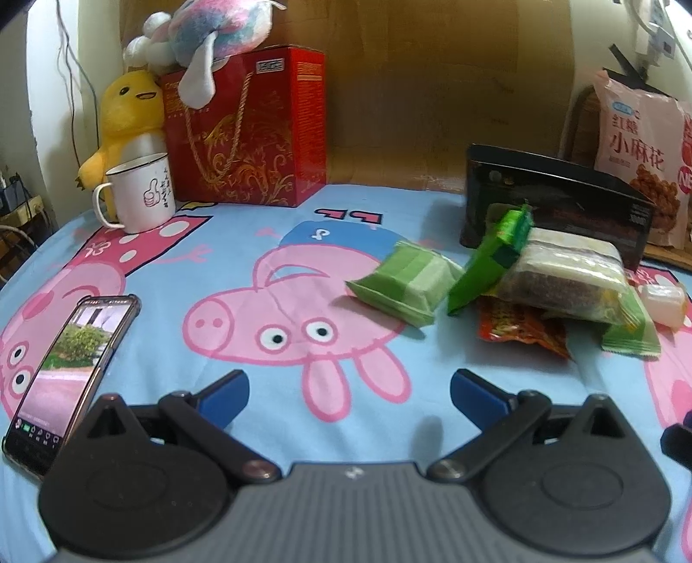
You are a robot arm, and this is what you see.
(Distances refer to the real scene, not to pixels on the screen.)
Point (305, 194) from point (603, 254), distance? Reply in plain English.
roughly 33.6 cm
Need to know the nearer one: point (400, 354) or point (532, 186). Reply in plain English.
That's point (400, 354).
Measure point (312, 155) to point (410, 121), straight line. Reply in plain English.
The distance is about 15.5 cm.
